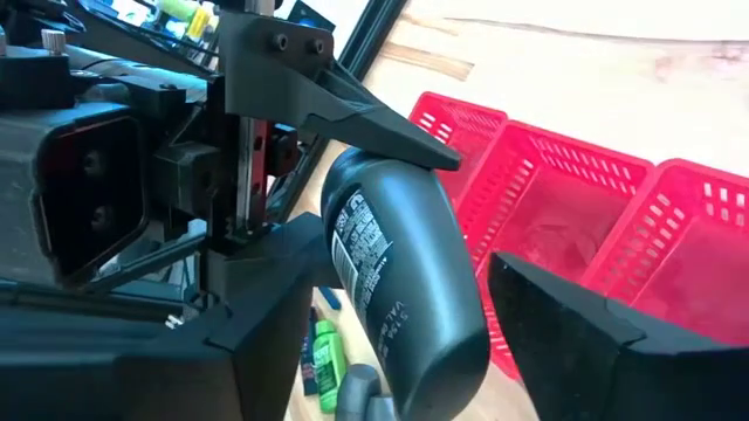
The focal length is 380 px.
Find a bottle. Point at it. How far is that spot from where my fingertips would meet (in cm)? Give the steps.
Where the fingertips would meet: pixel (408, 273), depth ~ 10.9 cm
Bottle: pixel (402, 259), depth ~ 9.5 cm
Ahead = object depth - fingertip depth = 9.5 - 10.9 = -1.4 cm
Right of the fingertips ~ -0.3 cm
Down from the fingertips ~ -0.6 cm
Distance = sqrt(ahead**2 + right**2 + down**2) = sqrt((-1.4)**2 + (-0.3)**2 + (-0.6)**2) = 1.6 cm
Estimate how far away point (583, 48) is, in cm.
32.6
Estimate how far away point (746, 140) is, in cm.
22.9
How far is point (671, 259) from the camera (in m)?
0.236
